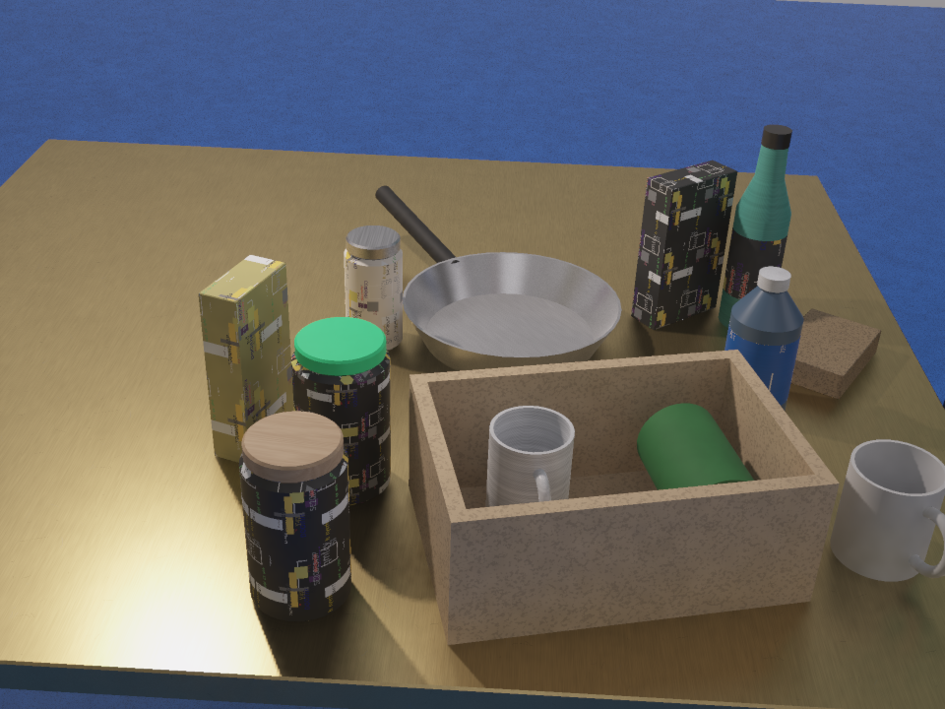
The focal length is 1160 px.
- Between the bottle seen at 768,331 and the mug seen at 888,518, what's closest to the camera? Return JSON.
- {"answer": "mug"}
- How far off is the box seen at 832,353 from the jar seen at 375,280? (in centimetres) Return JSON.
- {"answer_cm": 48.8}
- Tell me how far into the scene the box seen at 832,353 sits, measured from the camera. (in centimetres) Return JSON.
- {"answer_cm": 122.9}
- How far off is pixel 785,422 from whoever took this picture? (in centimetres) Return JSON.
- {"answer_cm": 95.0}
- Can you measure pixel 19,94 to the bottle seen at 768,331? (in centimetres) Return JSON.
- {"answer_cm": 332.1}
